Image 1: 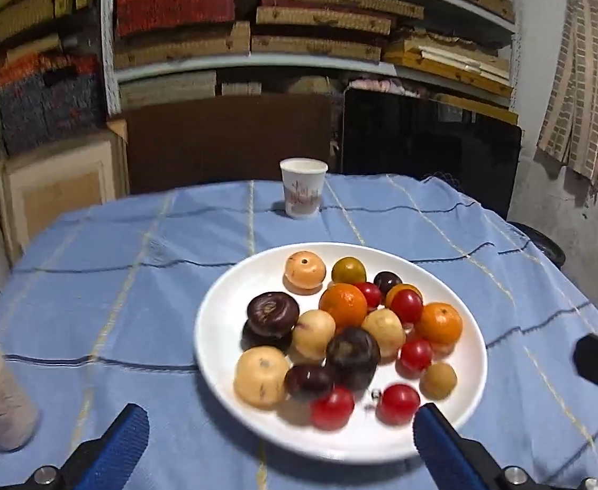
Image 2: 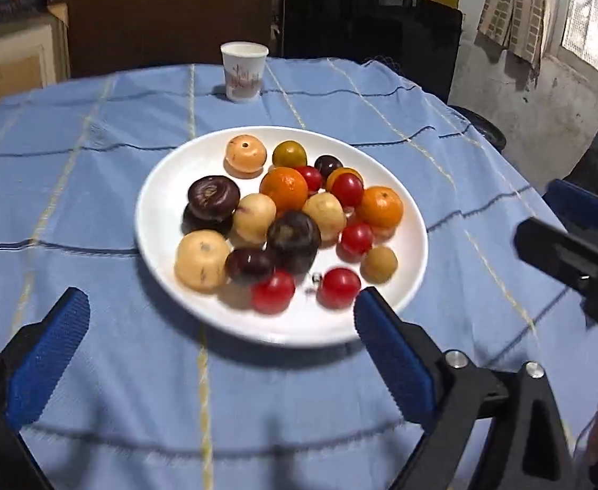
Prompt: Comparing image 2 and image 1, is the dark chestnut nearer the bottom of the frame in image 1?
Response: yes

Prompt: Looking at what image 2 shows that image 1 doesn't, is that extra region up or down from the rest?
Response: down

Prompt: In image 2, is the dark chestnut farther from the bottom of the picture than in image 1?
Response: yes

